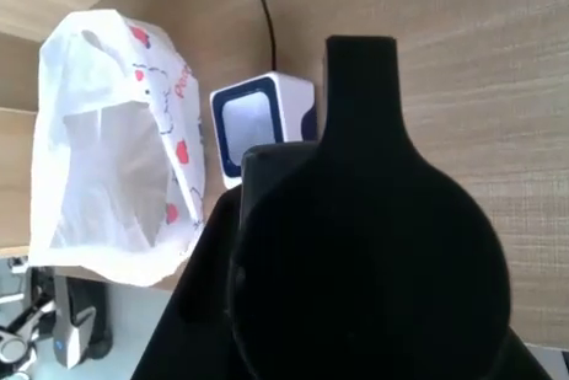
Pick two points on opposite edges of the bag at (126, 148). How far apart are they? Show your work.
Actual size ≈ 20.2 cm
Edge pixels: (33, 143), (201, 152)
Size in the image = √((201 − 33)² + (152 − 143)²) = 168 px
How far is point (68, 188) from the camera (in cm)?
55.9
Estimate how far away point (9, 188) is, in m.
0.79
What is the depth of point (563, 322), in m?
0.30
